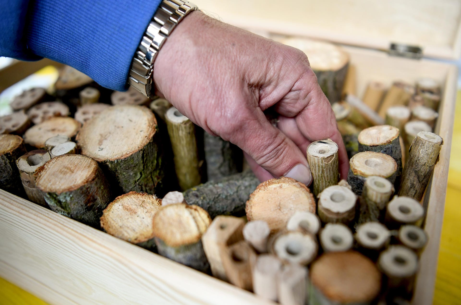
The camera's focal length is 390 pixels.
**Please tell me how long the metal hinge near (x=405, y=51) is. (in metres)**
Approximately 0.032 m.

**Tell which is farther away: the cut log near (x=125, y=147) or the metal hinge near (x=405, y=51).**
The metal hinge is farther.

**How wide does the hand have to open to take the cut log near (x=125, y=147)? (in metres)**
Just about 0.045 m.

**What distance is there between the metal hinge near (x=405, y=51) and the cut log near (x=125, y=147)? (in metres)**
~0.283 m

